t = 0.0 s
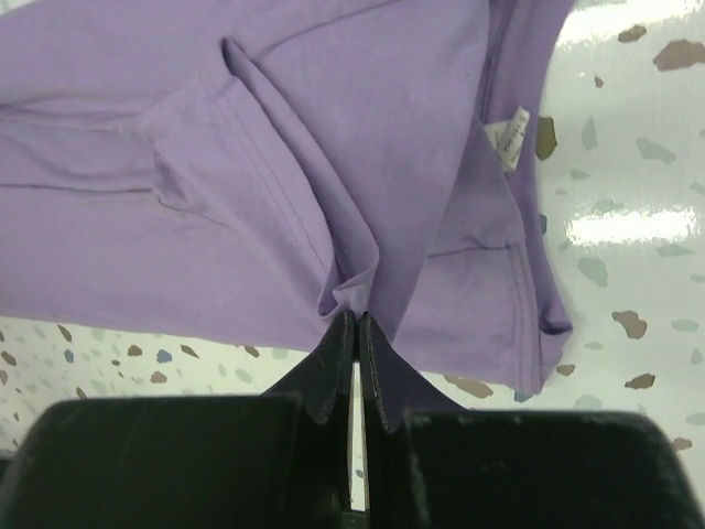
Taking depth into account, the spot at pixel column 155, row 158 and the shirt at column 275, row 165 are 10.0 cm apart.
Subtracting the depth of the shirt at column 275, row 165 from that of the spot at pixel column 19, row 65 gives 5.3 cm.
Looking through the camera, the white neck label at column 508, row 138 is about 21.3 cm away.
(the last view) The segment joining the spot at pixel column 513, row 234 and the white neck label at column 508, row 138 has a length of 4.9 cm.
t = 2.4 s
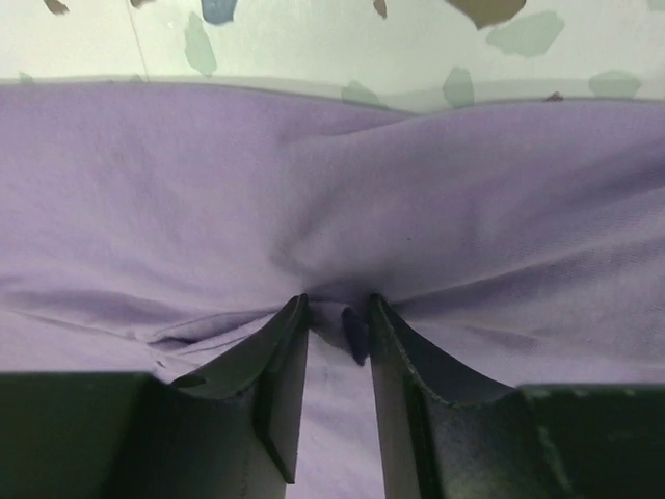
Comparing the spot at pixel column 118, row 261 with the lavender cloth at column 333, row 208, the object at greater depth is the spot at pixel column 118, row 261.
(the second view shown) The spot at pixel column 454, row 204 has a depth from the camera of 12.8 cm.
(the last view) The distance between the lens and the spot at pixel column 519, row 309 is 14.1 cm.
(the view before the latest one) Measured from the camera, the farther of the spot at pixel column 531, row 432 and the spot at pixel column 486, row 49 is the spot at pixel column 486, row 49.
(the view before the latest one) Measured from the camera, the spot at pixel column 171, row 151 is 27.4 cm away.
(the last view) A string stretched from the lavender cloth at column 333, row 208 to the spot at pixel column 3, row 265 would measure 17.9 cm.
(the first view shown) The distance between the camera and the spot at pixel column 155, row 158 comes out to 28.6 cm.
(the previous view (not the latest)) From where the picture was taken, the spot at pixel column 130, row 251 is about 33.0 cm away.
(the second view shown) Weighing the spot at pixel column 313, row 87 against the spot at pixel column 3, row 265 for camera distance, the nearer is the spot at pixel column 313, row 87.
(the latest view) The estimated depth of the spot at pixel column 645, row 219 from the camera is 11.5 cm.
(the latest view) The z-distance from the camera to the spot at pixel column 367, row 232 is 14.1 cm.
